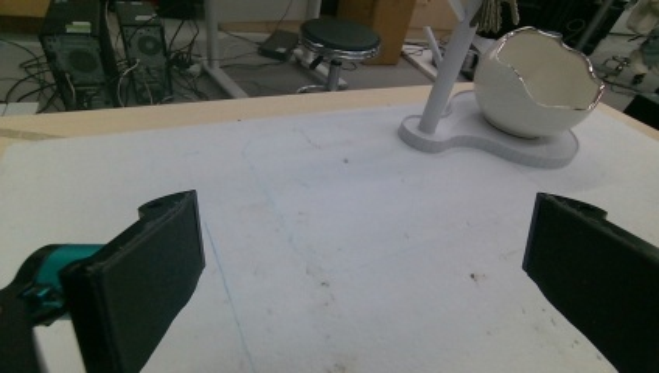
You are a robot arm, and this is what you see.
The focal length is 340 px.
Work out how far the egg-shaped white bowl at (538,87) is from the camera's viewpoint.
435 millimetres
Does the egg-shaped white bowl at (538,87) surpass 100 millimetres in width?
yes
